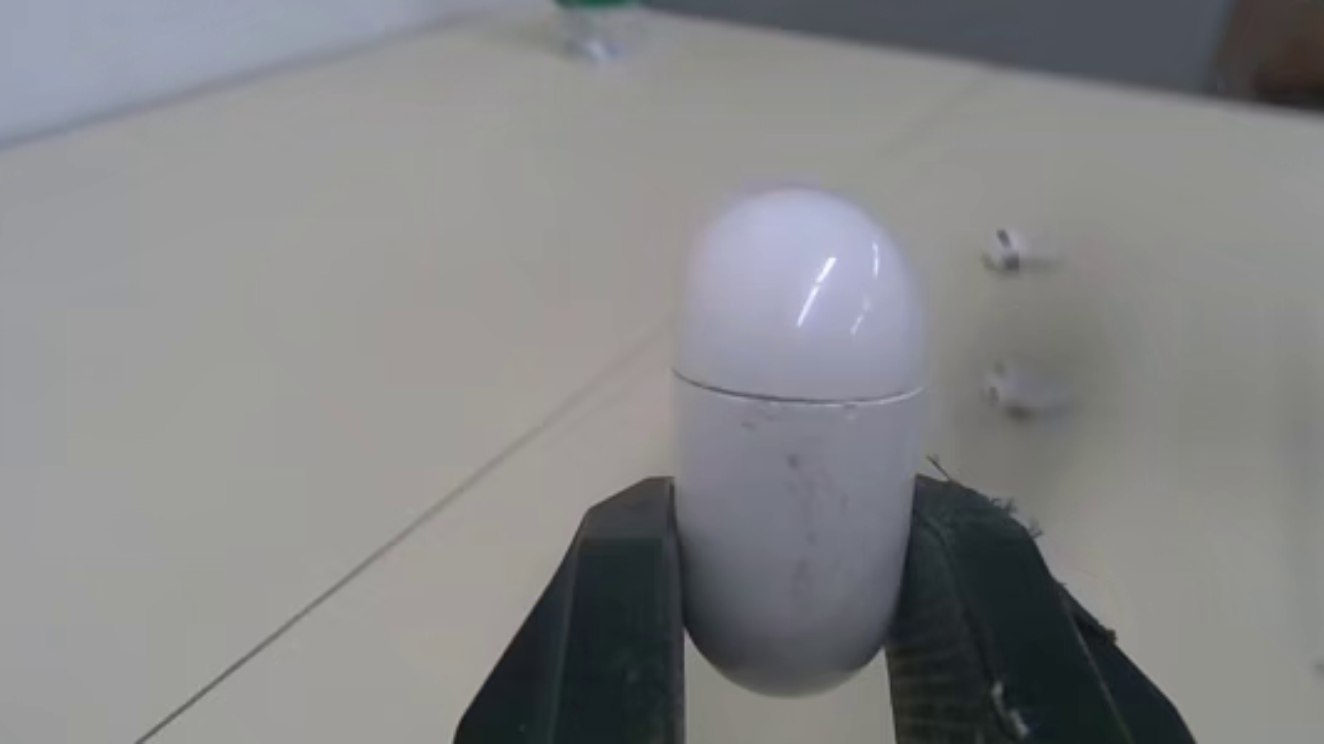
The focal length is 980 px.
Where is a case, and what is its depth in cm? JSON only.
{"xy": [797, 427], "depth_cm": 7.5}
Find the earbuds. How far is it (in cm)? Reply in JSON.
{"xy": [1025, 385], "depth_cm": 32.4}
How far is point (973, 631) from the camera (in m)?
0.07
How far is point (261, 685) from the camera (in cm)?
22.1
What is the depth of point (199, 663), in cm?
22.4
